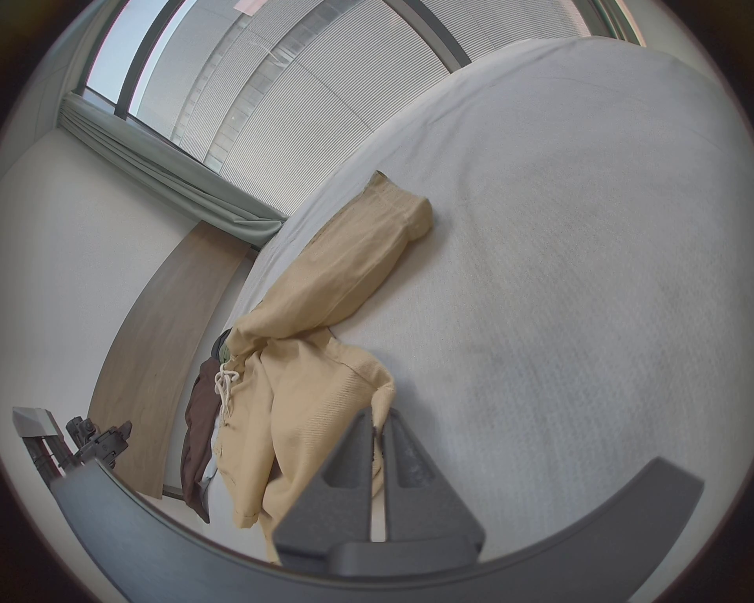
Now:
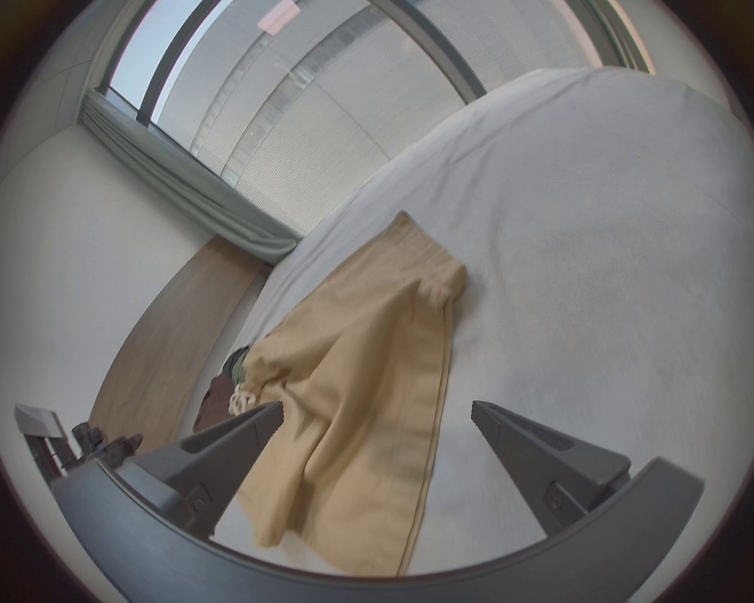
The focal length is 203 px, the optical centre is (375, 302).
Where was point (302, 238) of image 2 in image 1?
[287, 218]
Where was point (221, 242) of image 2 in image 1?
[206, 228]
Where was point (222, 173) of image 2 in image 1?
[205, 160]
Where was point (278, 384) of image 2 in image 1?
[254, 354]
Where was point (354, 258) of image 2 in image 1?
[331, 222]
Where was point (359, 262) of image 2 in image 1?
[335, 225]
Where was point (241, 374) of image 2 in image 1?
[227, 354]
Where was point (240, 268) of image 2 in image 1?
[227, 253]
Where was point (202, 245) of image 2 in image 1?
[187, 233]
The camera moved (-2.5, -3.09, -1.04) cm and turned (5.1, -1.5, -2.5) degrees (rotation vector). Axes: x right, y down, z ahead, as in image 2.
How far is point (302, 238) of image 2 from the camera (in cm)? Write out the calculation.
In image 1: (287, 218)
Lens distortion: too large to triangulate
Depth: about 124.3 cm
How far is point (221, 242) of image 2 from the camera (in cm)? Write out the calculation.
In image 1: (206, 228)
Lens distortion: too large to triangulate
Depth: about 111.5 cm
